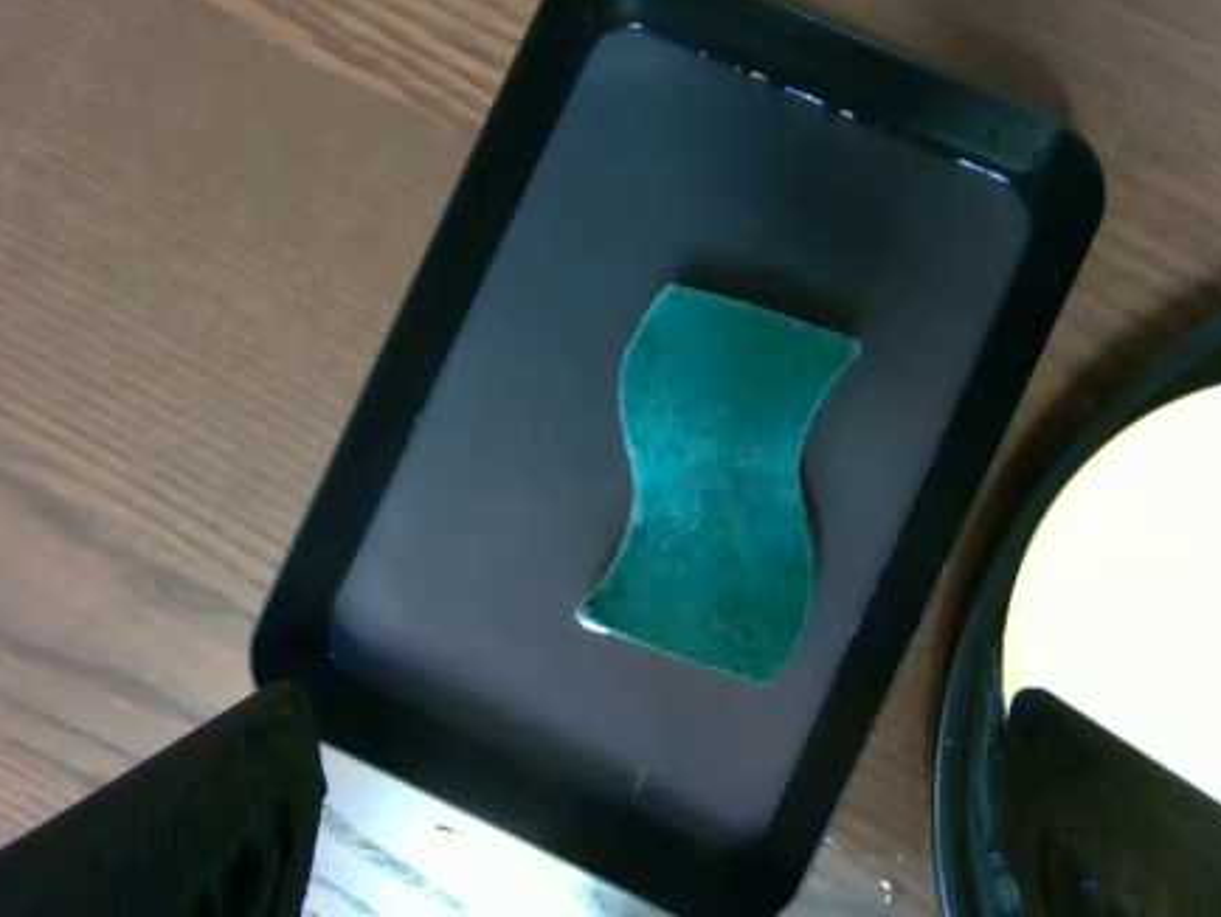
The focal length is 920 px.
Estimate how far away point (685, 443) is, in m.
0.294
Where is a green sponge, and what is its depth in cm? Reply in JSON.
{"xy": [727, 378], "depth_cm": 29.2}
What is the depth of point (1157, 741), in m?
0.305
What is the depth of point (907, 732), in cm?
31.6
